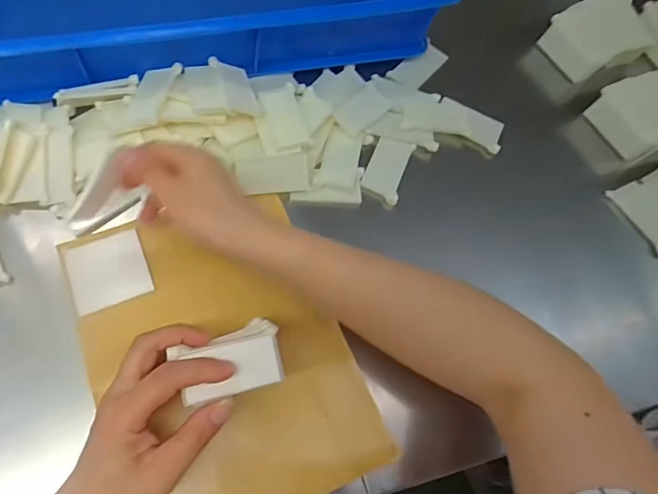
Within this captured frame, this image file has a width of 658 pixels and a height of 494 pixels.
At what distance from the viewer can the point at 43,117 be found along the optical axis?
0.39 m

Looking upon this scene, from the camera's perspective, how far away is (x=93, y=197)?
1.063 feet

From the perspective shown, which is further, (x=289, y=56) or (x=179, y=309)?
(x=289, y=56)

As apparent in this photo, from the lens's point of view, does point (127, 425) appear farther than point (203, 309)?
No

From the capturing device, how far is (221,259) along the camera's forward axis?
14.91 inches

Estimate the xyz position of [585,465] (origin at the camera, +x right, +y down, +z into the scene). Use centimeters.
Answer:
(13.7, 12.0, 29.4)

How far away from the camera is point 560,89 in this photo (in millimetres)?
595

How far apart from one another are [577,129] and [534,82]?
93mm

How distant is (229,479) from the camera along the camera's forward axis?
0.36m

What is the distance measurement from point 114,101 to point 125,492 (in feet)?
1.13

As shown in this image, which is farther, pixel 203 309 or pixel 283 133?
pixel 283 133

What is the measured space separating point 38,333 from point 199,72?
1.100 feet

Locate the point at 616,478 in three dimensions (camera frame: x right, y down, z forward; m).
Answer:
(0.149, 0.122, 0.286)

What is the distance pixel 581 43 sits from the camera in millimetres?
574

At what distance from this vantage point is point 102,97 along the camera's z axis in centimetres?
40.6

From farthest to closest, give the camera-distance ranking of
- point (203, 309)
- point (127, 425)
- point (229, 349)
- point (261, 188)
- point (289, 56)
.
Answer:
point (289, 56)
point (261, 188)
point (203, 309)
point (229, 349)
point (127, 425)

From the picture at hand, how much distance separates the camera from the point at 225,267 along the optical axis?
378 millimetres

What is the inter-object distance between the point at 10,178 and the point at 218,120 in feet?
0.66

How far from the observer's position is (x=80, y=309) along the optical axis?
357mm

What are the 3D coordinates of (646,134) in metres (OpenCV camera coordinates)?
(0.332, -0.125, 0.550)

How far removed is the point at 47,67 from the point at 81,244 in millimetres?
206

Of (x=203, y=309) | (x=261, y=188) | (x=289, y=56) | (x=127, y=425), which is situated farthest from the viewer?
(x=289, y=56)

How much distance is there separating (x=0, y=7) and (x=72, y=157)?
0.804ft
